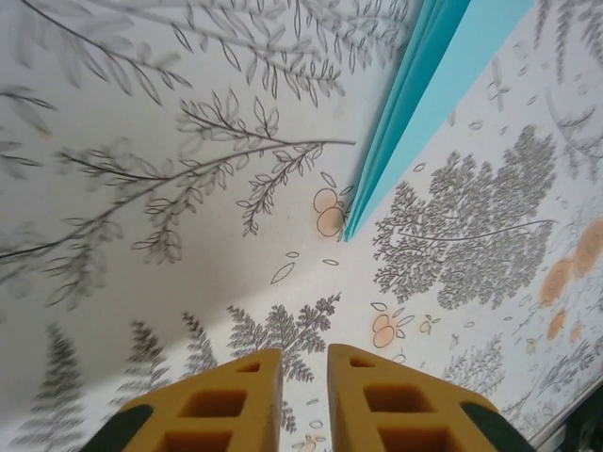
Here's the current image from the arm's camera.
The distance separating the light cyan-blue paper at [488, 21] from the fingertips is 5.1in.
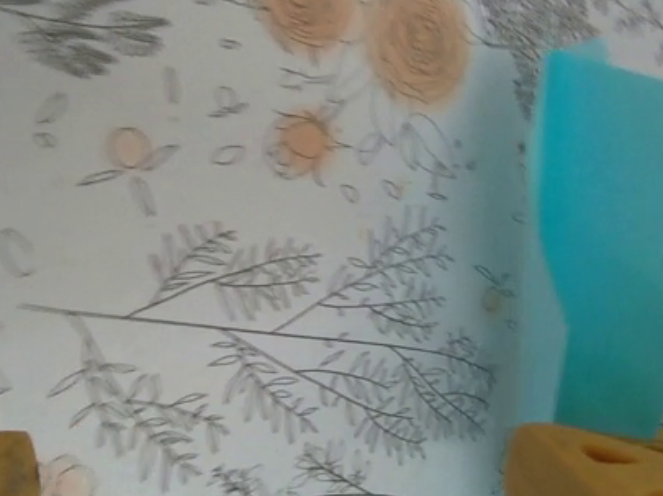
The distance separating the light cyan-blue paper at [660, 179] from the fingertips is 6.2in.
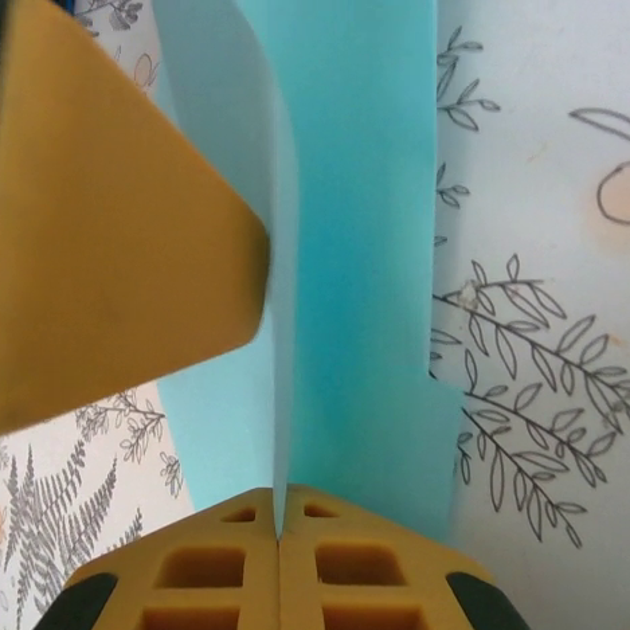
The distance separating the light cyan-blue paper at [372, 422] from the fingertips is 0.9in.
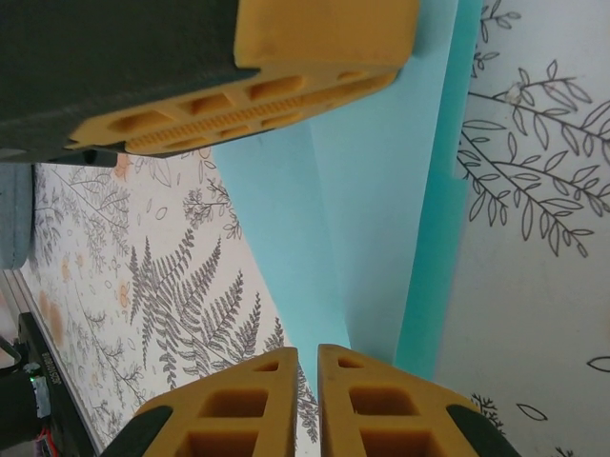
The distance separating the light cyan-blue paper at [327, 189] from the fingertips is 2.0in.
